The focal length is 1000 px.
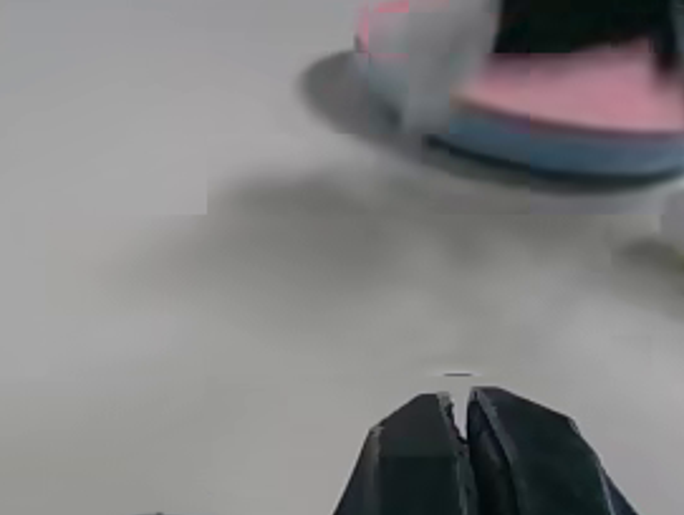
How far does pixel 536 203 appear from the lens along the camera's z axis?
43.3cm

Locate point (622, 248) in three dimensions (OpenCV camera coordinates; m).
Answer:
(0.115, -0.003, 0.405)

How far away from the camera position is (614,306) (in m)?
0.36

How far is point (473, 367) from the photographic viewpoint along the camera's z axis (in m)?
0.32

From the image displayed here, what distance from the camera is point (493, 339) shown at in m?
0.34

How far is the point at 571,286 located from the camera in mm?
374

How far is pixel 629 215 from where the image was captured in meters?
0.43

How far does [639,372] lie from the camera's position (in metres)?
0.33

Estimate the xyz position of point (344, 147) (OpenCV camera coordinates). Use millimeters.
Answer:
(2, -50, 464)

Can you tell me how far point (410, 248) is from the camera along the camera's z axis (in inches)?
15.13

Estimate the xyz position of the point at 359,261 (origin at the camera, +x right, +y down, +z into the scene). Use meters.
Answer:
(0.007, 0.002, 0.372)

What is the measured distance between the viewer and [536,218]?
421 mm
